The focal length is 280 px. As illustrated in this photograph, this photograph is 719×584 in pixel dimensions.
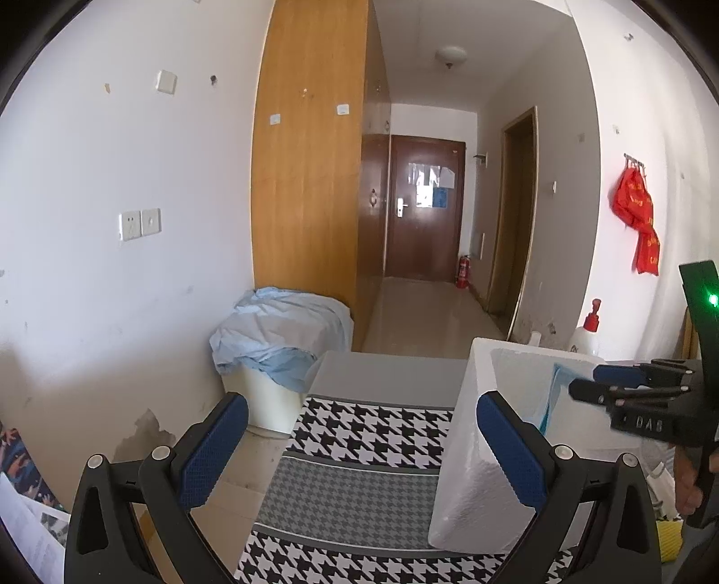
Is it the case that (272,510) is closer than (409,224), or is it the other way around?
(272,510)

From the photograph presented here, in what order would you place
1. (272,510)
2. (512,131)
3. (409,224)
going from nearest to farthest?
(272,510) → (512,131) → (409,224)

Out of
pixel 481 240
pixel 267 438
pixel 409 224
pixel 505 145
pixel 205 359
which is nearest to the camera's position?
pixel 205 359

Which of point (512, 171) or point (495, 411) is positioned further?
point (512, 171)

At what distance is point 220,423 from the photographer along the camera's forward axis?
0.082 meters

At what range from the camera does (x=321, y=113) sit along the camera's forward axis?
3.591ft

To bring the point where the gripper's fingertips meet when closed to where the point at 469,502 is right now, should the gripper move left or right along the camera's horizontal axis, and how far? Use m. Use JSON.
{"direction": "right", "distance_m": 0.075}

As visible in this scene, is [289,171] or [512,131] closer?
[289,171]

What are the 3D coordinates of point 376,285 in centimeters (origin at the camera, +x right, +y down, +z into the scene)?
(14.5, -26.5, 264.8)

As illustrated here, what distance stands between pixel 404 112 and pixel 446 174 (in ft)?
3.469

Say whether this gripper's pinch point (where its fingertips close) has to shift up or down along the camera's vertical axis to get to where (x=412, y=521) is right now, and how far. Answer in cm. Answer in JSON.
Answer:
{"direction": "down", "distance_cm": 18.7}

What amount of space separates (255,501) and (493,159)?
11.619 ft

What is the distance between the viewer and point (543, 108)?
1272 millimetres

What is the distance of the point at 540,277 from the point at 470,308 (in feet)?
4.065

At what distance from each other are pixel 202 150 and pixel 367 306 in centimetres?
149.2

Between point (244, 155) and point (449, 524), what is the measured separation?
1519mm

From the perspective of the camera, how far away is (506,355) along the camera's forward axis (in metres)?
0.262

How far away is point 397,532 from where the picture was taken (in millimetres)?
217

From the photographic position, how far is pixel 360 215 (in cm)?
134.0

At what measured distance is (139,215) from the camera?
2.050 feet

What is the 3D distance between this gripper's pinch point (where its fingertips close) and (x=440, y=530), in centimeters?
17.5

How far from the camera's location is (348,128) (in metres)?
1.116

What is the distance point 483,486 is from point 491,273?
2907mm

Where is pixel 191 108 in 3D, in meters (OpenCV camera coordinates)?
(-0.652, -0.785, 0.687)

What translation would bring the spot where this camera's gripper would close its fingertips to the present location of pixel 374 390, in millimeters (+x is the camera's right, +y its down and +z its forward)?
(22, 96, 323)

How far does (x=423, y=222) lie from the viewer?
11.702 ft

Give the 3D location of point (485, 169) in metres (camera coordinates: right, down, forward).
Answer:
(1.496, -1.729, 2.767)
